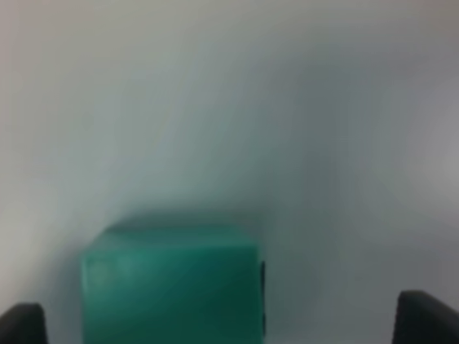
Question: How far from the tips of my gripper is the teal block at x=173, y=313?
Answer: Approx. 1.7 cm

